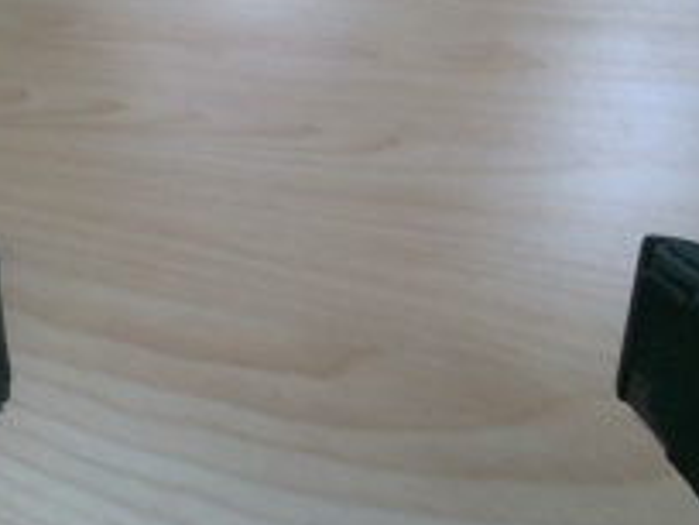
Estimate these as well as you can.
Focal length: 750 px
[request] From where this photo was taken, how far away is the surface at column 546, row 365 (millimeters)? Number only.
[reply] 207
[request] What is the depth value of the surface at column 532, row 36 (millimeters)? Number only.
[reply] 324
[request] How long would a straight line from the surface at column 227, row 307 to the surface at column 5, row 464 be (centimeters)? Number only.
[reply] 7.6
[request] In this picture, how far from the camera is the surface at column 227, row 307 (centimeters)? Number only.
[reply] 22.4
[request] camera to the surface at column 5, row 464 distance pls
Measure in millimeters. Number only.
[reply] 188
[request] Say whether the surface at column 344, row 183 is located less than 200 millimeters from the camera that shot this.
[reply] nope
